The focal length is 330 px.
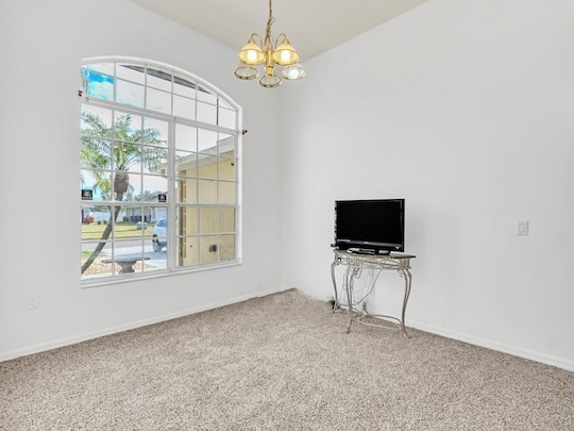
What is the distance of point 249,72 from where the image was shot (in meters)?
2.83

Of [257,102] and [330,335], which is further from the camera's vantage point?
[257,102]

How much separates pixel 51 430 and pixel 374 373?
2066mm

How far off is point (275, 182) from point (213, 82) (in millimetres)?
1591

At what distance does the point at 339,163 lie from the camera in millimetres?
4142

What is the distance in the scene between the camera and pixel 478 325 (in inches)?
118

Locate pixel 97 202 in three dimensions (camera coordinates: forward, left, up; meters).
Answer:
(3.27, 1.88, 0.13)

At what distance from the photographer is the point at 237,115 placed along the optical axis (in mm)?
4526

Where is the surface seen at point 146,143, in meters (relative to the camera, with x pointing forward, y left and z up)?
(3.63, 1.55, 0.80)

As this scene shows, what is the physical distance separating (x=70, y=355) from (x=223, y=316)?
58.3 inches

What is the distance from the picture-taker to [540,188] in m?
2.65

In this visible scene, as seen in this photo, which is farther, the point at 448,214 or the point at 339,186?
the point at 339,186

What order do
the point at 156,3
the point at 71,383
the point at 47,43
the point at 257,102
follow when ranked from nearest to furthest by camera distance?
the point at 71,383 < the point at 47,43 < the point at 156,3 < the point at 257,102

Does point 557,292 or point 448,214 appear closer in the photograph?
point 557,292

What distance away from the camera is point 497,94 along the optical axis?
286cm

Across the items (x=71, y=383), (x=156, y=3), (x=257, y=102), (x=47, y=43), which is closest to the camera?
(x=71, y=383)

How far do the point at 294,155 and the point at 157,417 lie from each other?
3571mm

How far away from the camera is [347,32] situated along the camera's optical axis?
387 centimetres

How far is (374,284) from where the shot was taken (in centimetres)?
379

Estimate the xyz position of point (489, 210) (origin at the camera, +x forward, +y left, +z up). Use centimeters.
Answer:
(290, -182, 5)

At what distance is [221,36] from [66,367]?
3.80 metres

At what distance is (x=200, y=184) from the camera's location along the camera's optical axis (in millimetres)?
4157

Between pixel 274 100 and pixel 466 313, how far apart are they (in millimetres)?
3669
